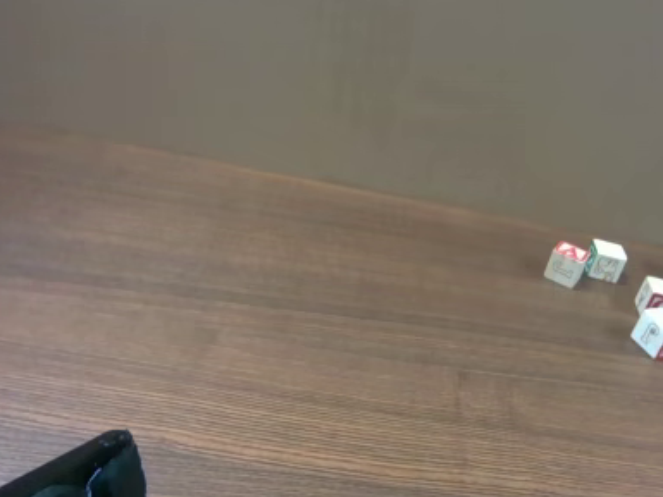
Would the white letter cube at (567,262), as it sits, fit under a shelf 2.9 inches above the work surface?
Yes.
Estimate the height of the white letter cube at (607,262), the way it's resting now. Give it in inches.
1.2 inches.
